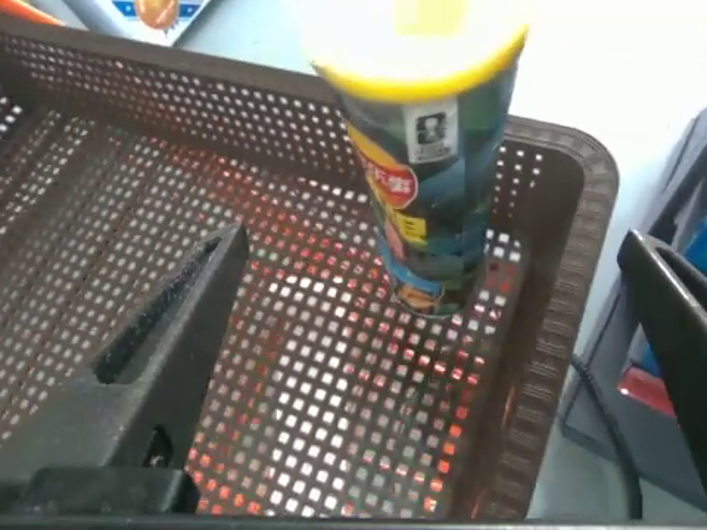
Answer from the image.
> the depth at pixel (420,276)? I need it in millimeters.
About 253 millimeters.
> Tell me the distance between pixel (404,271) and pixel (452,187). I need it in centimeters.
About 8.4 centimeters.
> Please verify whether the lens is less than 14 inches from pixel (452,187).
Yep.
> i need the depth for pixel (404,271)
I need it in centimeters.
About 25.7 centimeters.
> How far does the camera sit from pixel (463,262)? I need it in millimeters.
About 242 millimeters.
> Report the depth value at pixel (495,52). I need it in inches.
About 5.3 inches.
